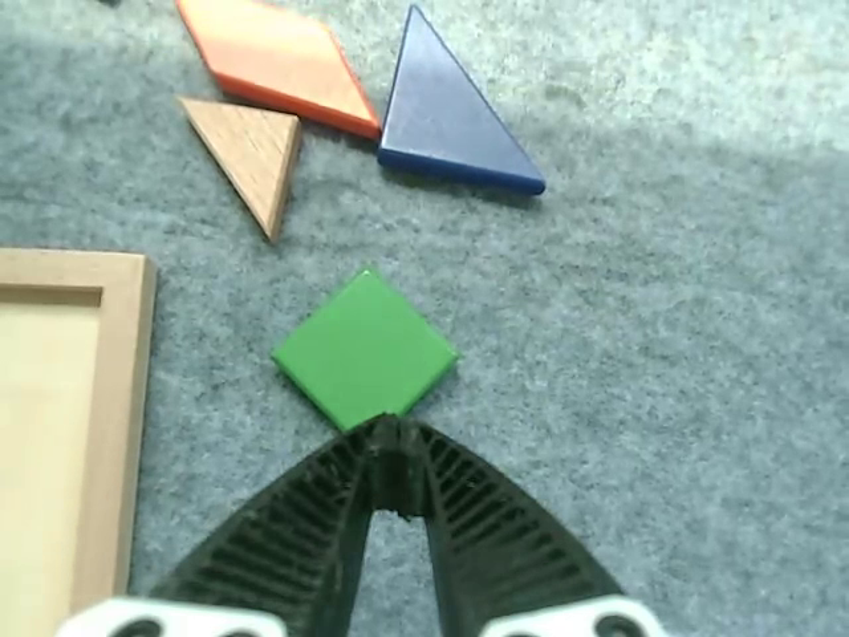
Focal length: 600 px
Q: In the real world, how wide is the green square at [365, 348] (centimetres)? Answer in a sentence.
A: For the green square at [365, 348], the width is 3.5 cm.
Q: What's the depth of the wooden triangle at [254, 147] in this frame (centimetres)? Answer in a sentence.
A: The distance between the lens and the wooden triangle at [254, 147] is 16.4 cm.
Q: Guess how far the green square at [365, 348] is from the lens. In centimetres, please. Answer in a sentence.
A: Along the camera's viewing axis, the green square at [365, 348] is 15.7 cm out.
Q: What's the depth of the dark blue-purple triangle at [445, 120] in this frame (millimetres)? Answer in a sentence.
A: In camera coordinates, the dark blue-purple triangle at [445, 120] has a depth of 168 mm.
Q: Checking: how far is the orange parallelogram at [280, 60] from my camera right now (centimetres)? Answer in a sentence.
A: Seen from the camera, the orange parallelogram at [280, 60] lies at a depth of 16.9 cm.
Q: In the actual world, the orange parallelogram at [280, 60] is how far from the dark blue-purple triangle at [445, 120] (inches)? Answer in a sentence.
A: Taking depth into account, the orange parallelogram at [280, 60] and the dark blue-purple triangle at [445, 120] are 1.9 in apart.
